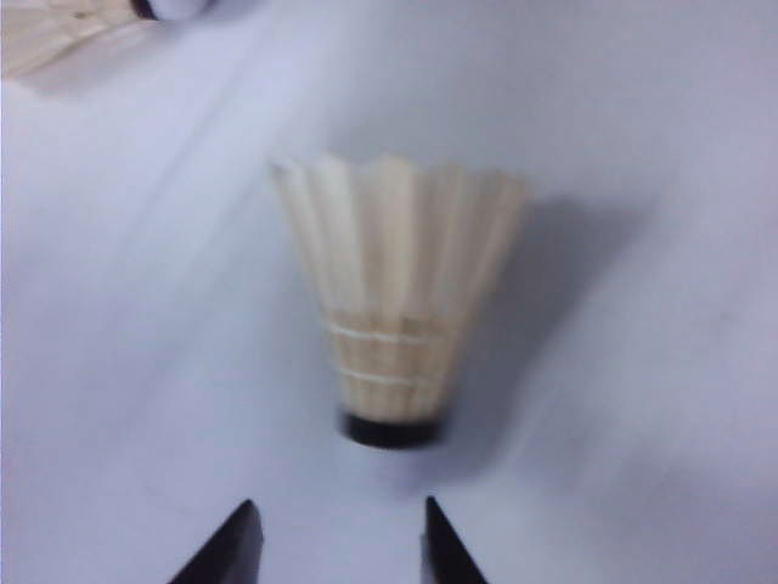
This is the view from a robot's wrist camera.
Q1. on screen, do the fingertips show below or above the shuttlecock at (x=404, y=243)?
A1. below

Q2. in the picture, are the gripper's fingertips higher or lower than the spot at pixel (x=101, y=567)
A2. higher

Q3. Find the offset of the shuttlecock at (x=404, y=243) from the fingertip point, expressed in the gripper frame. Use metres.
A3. 0.010 to the right / 0.025 up / 0.050 forward

